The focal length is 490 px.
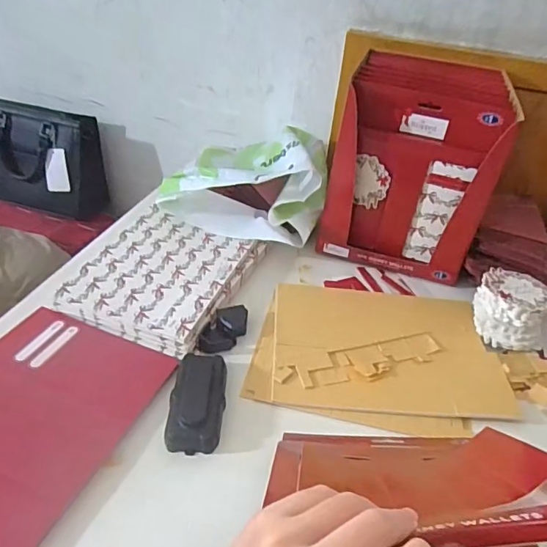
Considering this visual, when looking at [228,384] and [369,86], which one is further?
[369,86]

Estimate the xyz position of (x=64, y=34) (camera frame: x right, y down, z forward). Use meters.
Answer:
(-0.395, -0.451, 0.918)

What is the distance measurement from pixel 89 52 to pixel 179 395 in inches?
29.90

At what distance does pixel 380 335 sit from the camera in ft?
1.892

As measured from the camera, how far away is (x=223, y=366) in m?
0.516

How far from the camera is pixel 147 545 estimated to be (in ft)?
1.271

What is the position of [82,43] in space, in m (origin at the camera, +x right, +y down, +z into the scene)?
(-0.364, -0.438, 0.928)

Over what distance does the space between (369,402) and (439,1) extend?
1.972ft

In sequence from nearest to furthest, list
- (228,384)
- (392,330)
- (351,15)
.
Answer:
(228,384), (392,330), (351,15)

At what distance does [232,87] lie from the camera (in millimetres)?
889

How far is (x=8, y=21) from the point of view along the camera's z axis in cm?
91.6

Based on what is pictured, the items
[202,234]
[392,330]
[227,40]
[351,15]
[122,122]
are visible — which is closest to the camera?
[392,330]

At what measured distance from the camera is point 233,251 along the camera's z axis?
661 mm

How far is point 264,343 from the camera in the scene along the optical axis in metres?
0.561

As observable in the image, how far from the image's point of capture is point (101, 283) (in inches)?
23.16

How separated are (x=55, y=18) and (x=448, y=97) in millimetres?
739

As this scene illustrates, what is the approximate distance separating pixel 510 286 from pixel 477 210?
0.101m

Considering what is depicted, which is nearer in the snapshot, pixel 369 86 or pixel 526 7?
pixel 369 86

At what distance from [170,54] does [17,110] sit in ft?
1.077

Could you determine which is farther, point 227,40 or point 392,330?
point 227,40

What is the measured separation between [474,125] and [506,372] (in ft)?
0.952

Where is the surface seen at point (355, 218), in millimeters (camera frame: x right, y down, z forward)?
(115, -76, 678)

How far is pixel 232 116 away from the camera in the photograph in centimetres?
91.5
